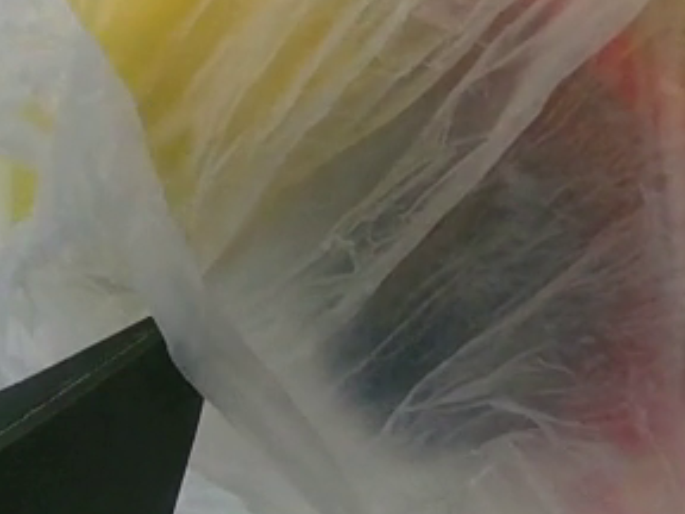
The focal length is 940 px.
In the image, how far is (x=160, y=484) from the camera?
138 mm

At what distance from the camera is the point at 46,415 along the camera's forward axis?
0.106 meters

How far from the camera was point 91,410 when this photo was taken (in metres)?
0.115

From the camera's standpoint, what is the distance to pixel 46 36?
17.7cm

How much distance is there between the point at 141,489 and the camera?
0.430 feet

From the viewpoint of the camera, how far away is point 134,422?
0.419 feet

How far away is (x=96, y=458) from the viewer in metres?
0.117
